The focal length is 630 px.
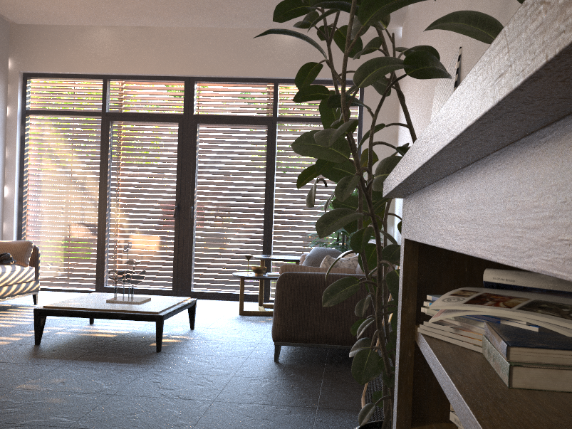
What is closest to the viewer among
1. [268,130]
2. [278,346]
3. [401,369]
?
[401,369]

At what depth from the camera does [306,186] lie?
8.25 metres

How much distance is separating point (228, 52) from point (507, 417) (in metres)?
7.89

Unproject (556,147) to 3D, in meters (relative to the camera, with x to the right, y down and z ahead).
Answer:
(0.16, -0.04, 0.37)

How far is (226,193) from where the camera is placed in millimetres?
8349

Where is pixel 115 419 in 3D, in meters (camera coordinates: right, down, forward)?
(-0.88, 1.06, 3.26)

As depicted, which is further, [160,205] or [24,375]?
[160,205]

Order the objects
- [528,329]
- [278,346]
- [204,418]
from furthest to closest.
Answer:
[278,346]
[204,418]
[528,329]

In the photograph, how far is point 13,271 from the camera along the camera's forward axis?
669 centimetres

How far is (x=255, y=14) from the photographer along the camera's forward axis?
24.0 ft

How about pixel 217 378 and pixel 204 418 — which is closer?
pixel 204 418

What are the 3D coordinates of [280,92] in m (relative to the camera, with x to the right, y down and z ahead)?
(-0.07, -1.59, 8.29)

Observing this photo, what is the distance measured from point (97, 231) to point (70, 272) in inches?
26.6

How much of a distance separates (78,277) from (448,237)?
27.5 feet

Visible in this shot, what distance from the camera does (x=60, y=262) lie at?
8564 mm

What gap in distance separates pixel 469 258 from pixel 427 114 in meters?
3.50

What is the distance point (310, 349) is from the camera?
5242mm

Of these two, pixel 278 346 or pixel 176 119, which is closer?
pixel 278 346

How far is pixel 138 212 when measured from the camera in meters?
8.47

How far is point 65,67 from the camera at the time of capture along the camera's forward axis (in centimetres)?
841

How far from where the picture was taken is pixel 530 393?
32.9 inches

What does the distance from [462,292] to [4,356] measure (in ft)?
13.9

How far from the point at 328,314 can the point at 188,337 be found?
5.04 feet
